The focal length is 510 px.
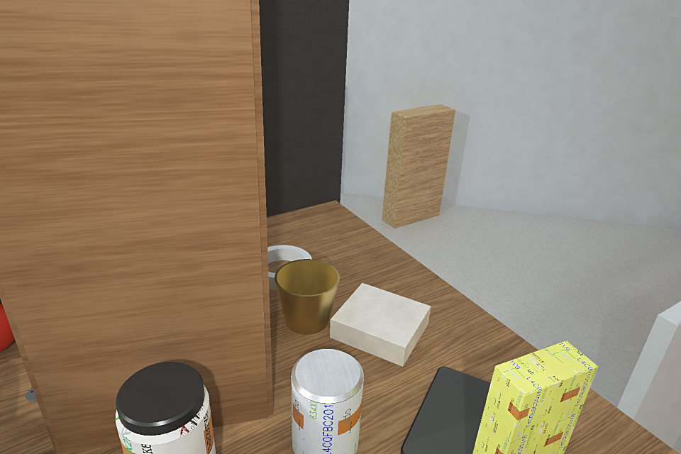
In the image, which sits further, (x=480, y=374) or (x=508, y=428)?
(x=480, y=374)

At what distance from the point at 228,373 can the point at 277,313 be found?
0.718 feet

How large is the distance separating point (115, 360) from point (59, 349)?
2.04 inches

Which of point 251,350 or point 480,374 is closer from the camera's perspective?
point 251,350

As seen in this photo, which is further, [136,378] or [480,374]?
[480,374]

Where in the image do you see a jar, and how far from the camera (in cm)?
(164, 411), 41.9 cm

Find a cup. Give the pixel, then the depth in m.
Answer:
(306, 282), 0.762 m

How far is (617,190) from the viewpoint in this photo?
2988mm

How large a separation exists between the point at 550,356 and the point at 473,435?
171 mm

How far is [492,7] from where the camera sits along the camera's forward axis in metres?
2.634

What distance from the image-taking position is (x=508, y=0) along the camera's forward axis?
2.606 meters

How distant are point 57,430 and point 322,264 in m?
0.381

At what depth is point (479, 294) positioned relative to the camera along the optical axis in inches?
93.99

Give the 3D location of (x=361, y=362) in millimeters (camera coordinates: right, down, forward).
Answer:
(28, 182, 679)

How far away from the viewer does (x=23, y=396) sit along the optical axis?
1.993 ft

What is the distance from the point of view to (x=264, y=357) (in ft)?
1.797

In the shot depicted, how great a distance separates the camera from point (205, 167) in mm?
428

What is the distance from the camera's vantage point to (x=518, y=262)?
264.0 cm

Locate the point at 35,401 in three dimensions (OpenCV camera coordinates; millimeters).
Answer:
(-362, 207, 601)
